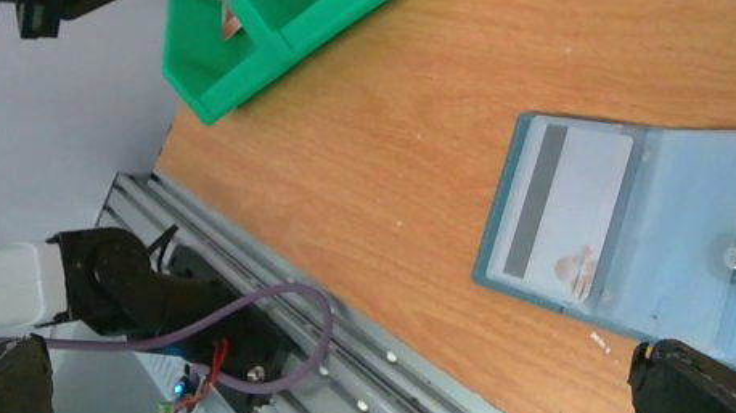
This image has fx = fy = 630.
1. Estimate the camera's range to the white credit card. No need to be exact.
33 cm, roughly.
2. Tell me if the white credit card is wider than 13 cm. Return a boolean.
false
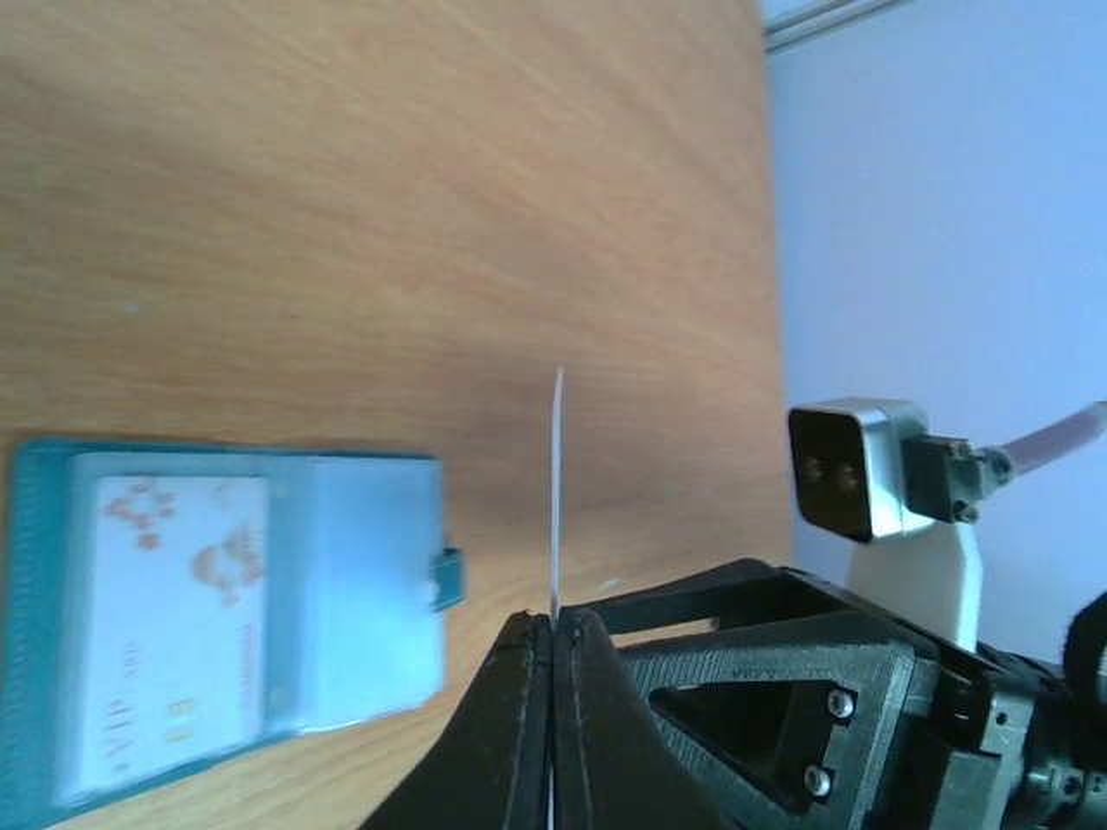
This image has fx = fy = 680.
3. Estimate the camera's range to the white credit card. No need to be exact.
20 cm, roughly.
